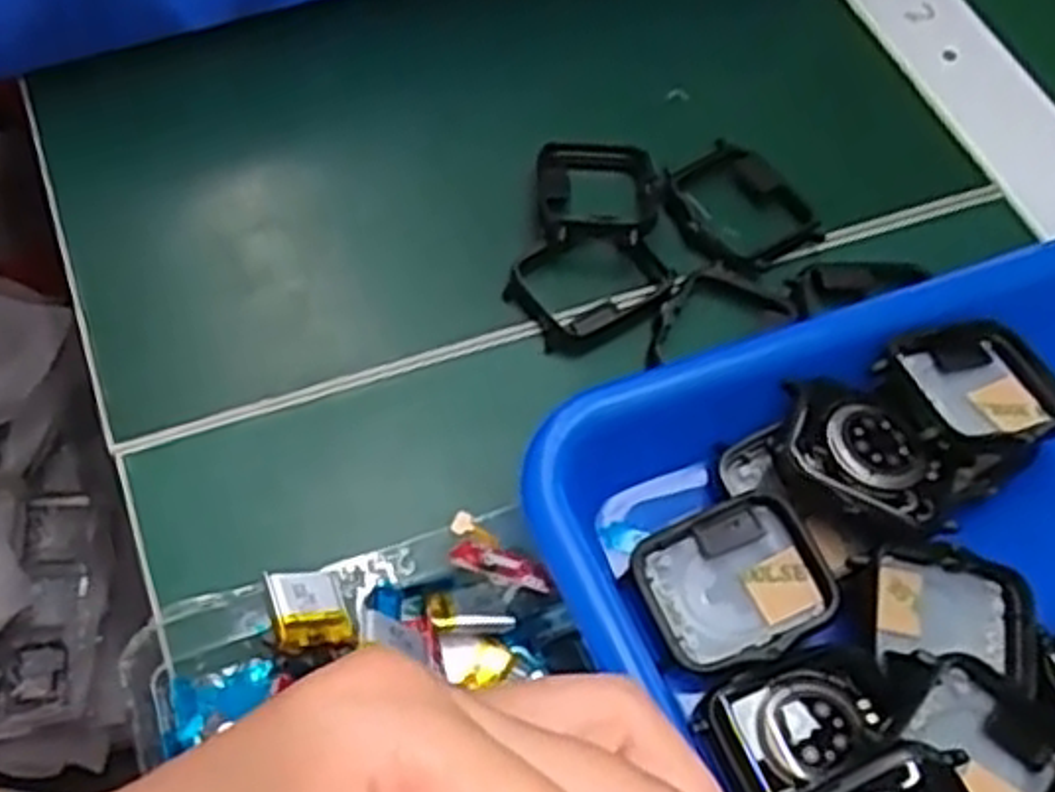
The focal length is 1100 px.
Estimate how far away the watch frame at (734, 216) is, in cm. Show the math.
Endpoints: (714, 143), (788, 258)
True span ≈ 4.3 cm
Span in pixels = sqrt((788 - 714)^2 + (258 - 143)^2) = 137 px
Distance = focal length * true span / span in pixels = 1100 * 4.3 / 137 = 34.5 cm
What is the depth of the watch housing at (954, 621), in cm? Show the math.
Endpoints: (869, 619), (1036, 620)
True span ≈ 3.9 cm
Span in pixels = sqrt((1036 - 869)^2 + (620 - 619)^2) = 167 px
Distance = focal length * true span / span in pixels = 1100 * 3.9 / 167 = 25.7 cm
